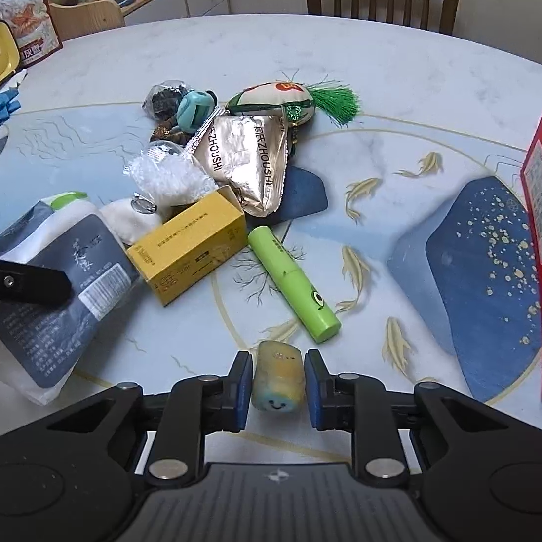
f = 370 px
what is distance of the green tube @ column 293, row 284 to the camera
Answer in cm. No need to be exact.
Measured from the camera, the green tube @ column 293, row 284 is 21cm away.
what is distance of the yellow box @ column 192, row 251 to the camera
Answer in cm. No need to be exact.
Measured from the camera, the yellow box @ column 192, row 251 is 21cm away.
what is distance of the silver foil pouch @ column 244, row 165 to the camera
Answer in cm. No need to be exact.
Measured from the camera, the silver foil pouch @ column 244, row 165 is 25cm away.
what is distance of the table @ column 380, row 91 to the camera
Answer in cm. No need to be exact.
Measured from the camera, the table @ column 380, row 91 is 35cm away.
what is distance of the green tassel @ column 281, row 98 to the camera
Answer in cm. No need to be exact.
Measured from the camera, the green tassel @ column 281, row 98 is 26cm away.
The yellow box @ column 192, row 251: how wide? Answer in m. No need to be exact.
The estimated width of the yellow box @ column 192, row 251 is 0.04m.
